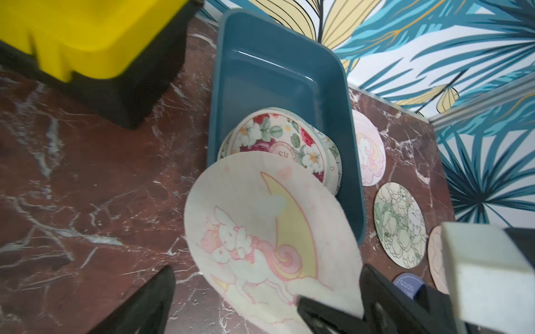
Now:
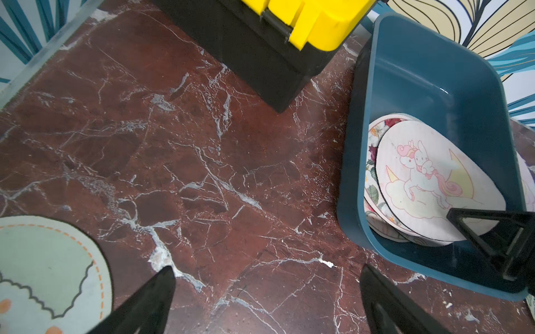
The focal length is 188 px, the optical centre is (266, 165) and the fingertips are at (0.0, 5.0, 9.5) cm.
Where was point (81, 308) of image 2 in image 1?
out of view
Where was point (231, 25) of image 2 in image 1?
out of view
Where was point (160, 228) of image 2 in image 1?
out of view
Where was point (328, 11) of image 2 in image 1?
[69, 42]
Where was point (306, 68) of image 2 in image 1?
[103, 95]
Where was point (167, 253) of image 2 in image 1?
out of view
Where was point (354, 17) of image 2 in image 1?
[110, 45]
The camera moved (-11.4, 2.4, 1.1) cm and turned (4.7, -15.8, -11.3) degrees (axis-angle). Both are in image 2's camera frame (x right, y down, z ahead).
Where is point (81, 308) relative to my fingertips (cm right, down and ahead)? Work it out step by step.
Match in image 1: out of view, so can't triangulate
Estimated depth: about 17.8 cm
Right of the camera: about -17.7 cm
Down from the camera: about 12.8 cm
Offset = (right, down, depth) - fingertips = (-17.7, 12.8, 17.8) - (0.0, 5.0, 9.5) = (-17.7, 7.8, 8.3) cm
If I closed now, would that point be between the fingertips? no
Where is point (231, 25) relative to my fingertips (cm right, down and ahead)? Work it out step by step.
Match in image 1: out of view, so can't triangulate
Estimated depth: about 20.8 cm
Right of the camera: about -3.9 cm
Down from the camera: about -14.7 cm
Offset = (right, down, depth) - fingertips = (-3.9, -14.7, 20.8) - (0.0, 5.0, 9.5) = (-3.9, -19.7, 11.3) cm
If I closed now, would that point be between the fingertips? no
